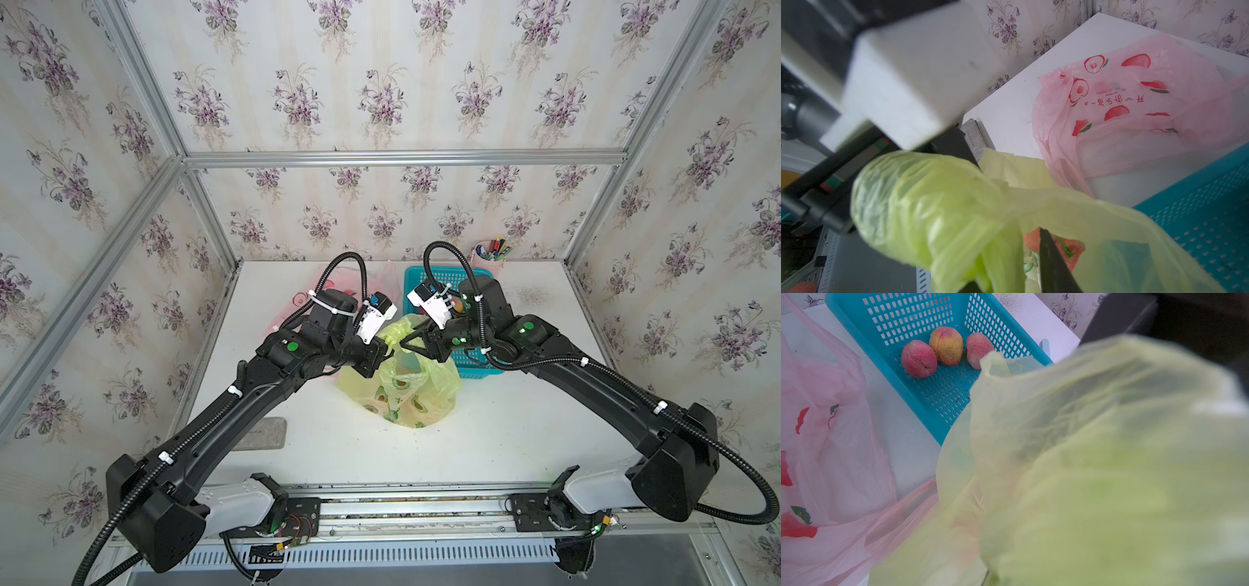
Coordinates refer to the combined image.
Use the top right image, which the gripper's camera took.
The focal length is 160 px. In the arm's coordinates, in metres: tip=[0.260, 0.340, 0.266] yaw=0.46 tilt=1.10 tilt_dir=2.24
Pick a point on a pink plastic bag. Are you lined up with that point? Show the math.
Pink plastic bag: at (1135, 101)
Going straight down, the gripper lands at: (1071, 256)
Offset right in the picture ≈ 0.194 m
Offset up in the picture ≈ 0.282 m
Picture right, in the arm's axes = (cos(yaw), sin(yaw)) = (cos(0.46), sin(0.46)) = (0.896, 0.444)
Picture up, in the arm's axes = (-sin(yaw), cos(yaw)) = (-0.444, 0.896)
Move = offset right * picture right + offset up * picture up = 0.194 * (0.896, 0.444) + 0.282 * (-0.444, 0.896) = (0.049, 0.339) m
Target = tip + move = (0.260, 0.340) + (0.049, 0.339) = (0.309, 0.679) m
Distance to move = sqrt(0.049^2 + 0.339^2) = 0.343 m
Lined up (within 0.02 m)? 0.343 >= 0.02, so no
